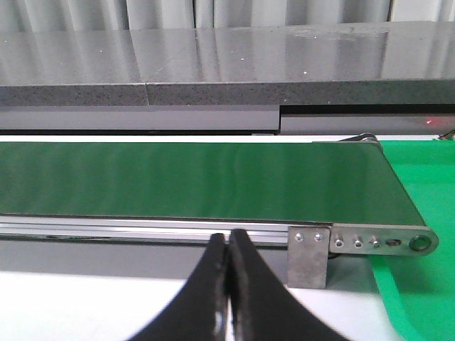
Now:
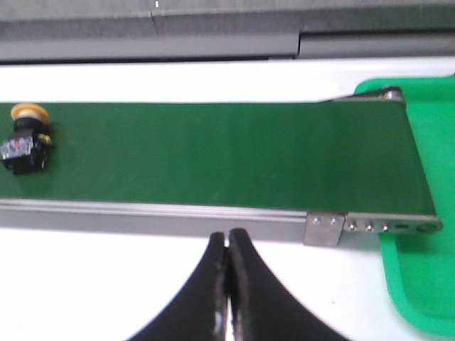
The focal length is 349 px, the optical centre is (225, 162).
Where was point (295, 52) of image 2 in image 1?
[276, 128]
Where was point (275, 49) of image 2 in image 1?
[258, 123]
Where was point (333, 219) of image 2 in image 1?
[318, 234]
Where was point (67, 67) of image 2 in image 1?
[58, 136]
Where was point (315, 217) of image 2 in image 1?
[297, 232]
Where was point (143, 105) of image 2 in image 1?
[125, 144]
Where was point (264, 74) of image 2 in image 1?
hidden
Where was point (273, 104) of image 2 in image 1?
[253, 144]
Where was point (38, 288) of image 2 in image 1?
out of view
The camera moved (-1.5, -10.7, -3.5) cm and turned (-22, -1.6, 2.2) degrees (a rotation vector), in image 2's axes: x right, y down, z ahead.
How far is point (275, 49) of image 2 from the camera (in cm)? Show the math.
In image 1: (258, 123)
Lens distortion: small
With the camera's turn undone = (258, 123) rotated by (22, 1.6, -2.2) degrees = (268, -29)
Shift in y = -29 - 49 = -78 px
Pixels from centre = -29 - 162 = -191 px
Depth = (focal length * move down - pixels from centre * move ahead) / shift = (349 * (-10.7) - (-191) * (-3.5)) / (-78) = (-3734.3 - 668.5) / (-78) = -4402.8 / (-78) = 56.4 cm
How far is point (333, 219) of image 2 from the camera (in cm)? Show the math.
In image 1: (318, 234)
Lens distortion: small
With the camera's turn undone = (318, 234) rotated by (22, 1.6, -2.2) degrees = (328, 94)
Shift in y = 94 - 219 = -125 px
Pixels from centre = 94 - 162 = -68 px
Depth = (focal length * move down - pixels from centre * move ahead) / shift = (349 * (-10.7) - (-68) * (-3.5)) / (-125) = (-3734.3 - 238) / (-125) = -3972.3 / (-125) = 31.8 cm
